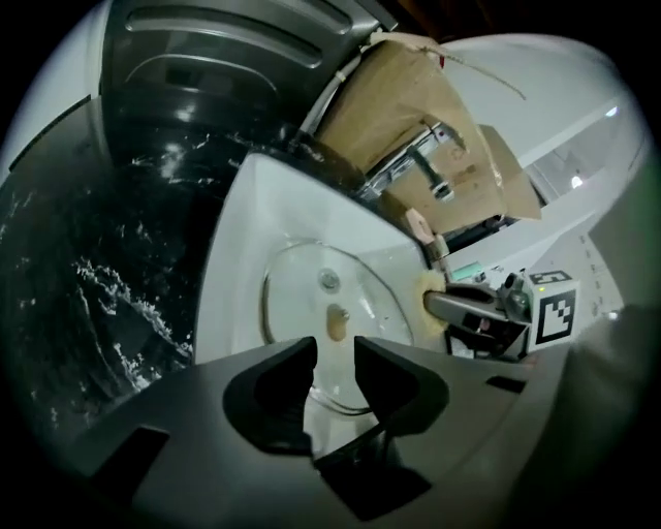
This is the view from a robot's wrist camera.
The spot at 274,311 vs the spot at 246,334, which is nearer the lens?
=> spot at 246,334
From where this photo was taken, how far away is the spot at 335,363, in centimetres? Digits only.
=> 24.0
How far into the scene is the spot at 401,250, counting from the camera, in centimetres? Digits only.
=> 39.9
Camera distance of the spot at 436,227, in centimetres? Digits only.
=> 48.8
